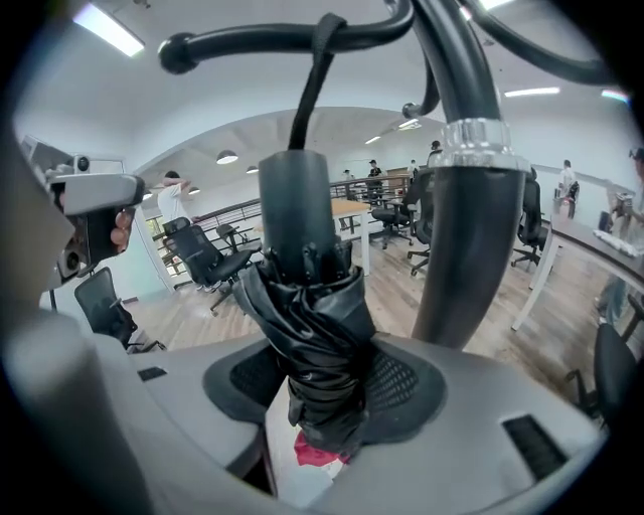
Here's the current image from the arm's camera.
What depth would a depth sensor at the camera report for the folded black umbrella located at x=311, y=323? Depth: 7.1 centimeters.
